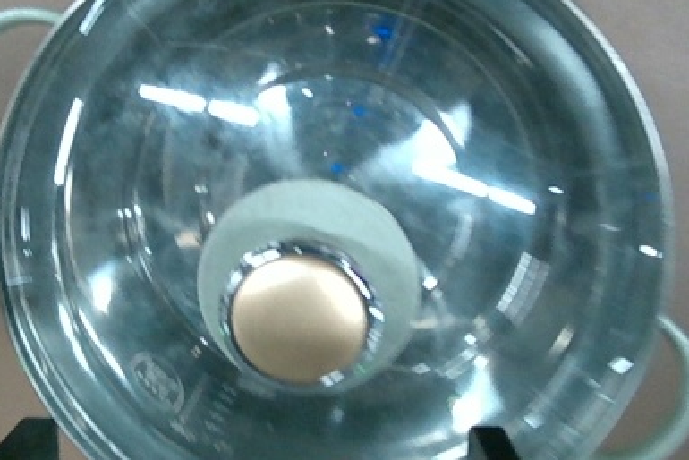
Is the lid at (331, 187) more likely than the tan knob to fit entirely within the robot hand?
no

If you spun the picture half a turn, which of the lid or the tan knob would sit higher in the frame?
the tan knob

